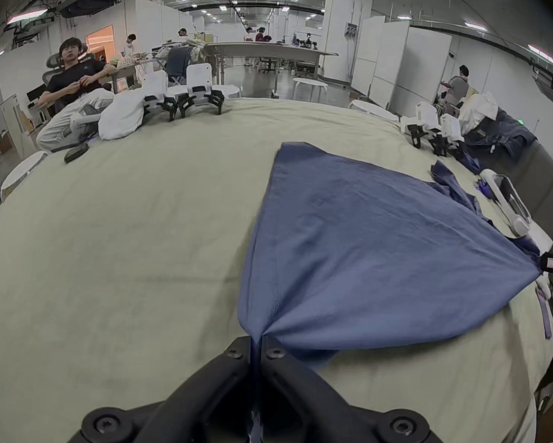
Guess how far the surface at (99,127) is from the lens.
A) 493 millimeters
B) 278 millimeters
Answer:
A) 493 millimeters
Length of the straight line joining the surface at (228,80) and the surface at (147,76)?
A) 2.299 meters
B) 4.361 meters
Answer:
B) 4.361 meters
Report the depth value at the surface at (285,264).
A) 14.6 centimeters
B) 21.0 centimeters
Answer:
B) 21.0 centimeters
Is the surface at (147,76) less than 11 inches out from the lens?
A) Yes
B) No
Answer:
B) No
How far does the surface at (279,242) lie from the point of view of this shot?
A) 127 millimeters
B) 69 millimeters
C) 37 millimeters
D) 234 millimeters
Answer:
D) 234 millimeters
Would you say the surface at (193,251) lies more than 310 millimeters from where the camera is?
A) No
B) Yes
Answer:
A) No
